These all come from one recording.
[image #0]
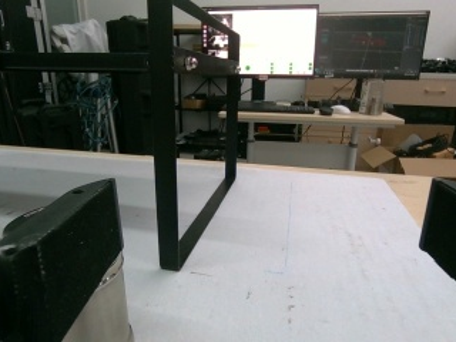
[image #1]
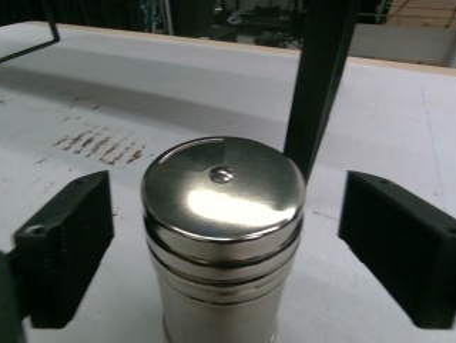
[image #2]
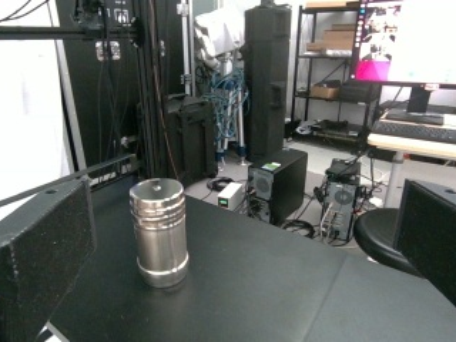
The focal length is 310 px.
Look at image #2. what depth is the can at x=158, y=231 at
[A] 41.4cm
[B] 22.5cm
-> B
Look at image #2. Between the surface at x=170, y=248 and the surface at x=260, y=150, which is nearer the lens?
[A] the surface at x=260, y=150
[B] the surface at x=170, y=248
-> B
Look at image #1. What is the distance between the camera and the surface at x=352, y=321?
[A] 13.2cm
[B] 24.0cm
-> A
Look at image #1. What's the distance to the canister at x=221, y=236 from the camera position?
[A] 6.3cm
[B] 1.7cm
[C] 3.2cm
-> A
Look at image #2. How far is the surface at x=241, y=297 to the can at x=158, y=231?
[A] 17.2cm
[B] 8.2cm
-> B
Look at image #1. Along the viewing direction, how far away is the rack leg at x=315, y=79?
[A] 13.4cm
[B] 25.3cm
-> A
